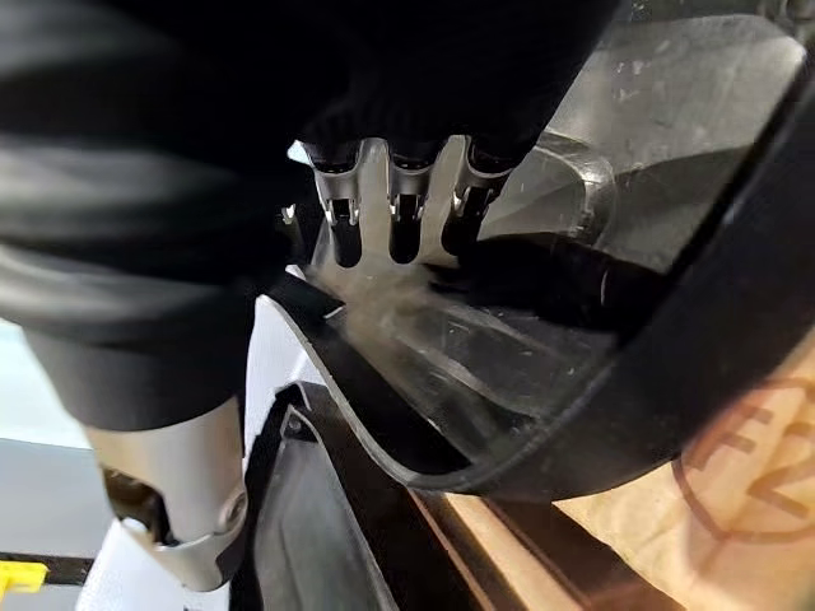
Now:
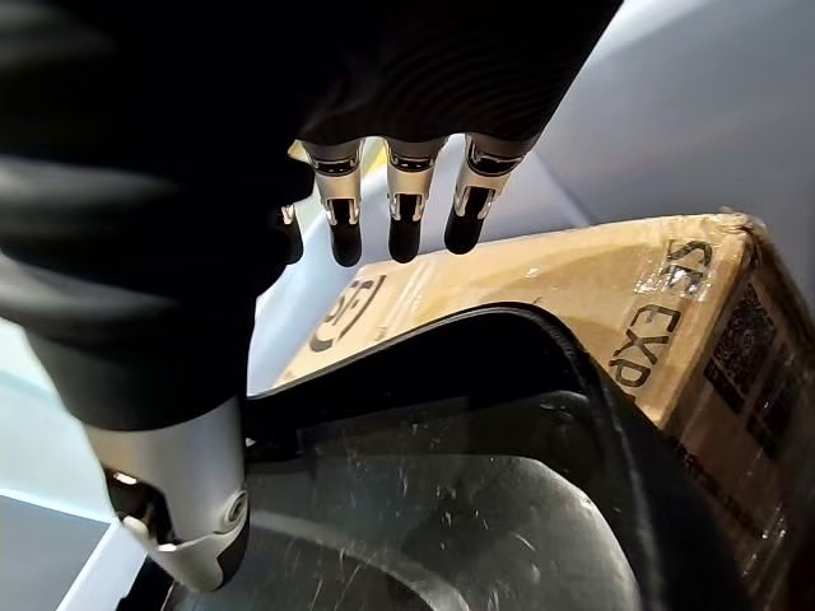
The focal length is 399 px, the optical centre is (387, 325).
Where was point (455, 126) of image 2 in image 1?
on the gripper
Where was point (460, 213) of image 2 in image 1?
on the gripper
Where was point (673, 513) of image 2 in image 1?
on the gripper
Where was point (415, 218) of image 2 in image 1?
on the gripper
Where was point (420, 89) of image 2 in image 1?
on the gripper
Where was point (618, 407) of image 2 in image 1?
on the gripper
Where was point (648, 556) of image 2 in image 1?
on the gripper
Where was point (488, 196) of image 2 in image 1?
on the gripper
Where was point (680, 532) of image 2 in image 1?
on the gripper
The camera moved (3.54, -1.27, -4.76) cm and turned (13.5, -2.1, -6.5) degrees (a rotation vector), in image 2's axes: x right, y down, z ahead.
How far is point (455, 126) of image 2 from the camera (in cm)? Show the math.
Match in image 1: it moves with the camera, so can't triangulate
Depth by eye ≈ 8.7 cm
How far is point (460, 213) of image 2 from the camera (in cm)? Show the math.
Match in image 1: it moves with the camera, so can't triangulate
Depth by eye ≈ 15.6 cm
